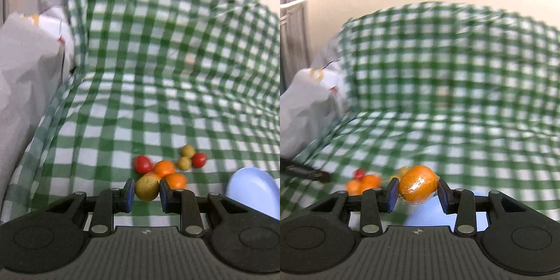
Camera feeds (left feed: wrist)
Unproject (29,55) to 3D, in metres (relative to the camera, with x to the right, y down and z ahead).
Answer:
(-0.205, -0.157, 0.213)

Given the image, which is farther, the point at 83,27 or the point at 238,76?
the point at 238,76

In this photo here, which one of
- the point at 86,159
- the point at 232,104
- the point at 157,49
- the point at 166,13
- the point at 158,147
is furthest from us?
the point at 232,104

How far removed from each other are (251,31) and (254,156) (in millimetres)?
446

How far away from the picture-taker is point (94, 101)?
35.7 cm

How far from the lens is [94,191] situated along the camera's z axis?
0.235m

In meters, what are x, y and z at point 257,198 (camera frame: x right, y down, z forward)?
(0.257, 0.127, 0.267)

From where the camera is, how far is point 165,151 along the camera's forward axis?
0.318m

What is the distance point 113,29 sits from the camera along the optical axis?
0.376 metres

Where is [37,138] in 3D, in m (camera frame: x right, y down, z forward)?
(-0.178, -0.004, 0.238)

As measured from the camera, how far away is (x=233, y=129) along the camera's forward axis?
396 millimetres

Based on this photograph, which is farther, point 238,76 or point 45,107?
point 238,76

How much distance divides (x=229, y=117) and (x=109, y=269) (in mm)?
491

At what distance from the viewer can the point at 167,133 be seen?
34.5 cm

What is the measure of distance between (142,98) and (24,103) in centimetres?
28.1

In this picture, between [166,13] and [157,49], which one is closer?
[166,13]

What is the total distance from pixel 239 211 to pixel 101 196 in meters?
0.080

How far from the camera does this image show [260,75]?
1.523ft

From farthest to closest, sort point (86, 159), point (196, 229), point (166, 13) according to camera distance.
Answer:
point (166, 13) > point (86, 159) > point (196, 229)

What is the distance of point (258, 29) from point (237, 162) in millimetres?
504

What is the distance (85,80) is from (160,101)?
0.735 feet

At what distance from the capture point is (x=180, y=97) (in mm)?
438

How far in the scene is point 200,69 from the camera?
475 millimetres
